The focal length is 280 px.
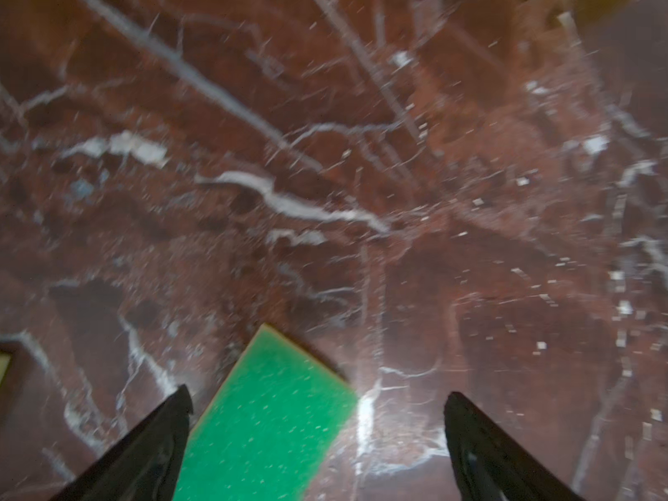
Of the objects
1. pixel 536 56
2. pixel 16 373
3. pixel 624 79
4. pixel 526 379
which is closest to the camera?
pixel 16 373

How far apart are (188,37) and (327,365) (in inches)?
8.32

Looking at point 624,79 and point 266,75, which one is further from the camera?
point 624,79

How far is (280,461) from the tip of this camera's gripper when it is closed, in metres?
0.08

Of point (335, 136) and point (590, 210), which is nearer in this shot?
point (335, 136)

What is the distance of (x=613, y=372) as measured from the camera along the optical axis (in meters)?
0.23

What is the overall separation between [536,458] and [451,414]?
0.18 meters

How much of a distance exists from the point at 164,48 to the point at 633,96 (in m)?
0.37

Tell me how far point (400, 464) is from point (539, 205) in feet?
0.66

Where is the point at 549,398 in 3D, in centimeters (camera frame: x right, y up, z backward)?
(15.7, -10.1, -21.7)

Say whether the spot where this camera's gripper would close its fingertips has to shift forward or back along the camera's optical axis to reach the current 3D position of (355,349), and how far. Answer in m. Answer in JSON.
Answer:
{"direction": "forward", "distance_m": 0.089}

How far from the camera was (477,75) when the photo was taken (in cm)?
21.9

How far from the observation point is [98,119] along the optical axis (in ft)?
0.50

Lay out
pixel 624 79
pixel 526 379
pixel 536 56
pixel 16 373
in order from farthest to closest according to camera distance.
pixel 624 79, pixel 536 56, pixel 526 379, pixel 16 373

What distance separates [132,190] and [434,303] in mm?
203

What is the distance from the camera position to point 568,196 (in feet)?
0.77

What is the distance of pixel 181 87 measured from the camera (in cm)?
16.6

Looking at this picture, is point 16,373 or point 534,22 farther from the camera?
point 534,22

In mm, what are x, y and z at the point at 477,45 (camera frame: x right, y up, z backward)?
(108, 146, -221)

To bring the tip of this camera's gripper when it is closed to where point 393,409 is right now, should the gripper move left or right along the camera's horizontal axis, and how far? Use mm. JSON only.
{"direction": "right", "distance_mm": 45}

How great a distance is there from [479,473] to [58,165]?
0.23 m

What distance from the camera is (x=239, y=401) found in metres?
0.14

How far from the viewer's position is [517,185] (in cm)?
22.2

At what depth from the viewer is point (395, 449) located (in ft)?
0.61

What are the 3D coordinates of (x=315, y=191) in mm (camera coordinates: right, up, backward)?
(-13, 36, -183)

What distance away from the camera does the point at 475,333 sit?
0.674 ft

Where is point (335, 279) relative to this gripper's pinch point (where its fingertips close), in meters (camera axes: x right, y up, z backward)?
(0.008, 0.033, -0.089)
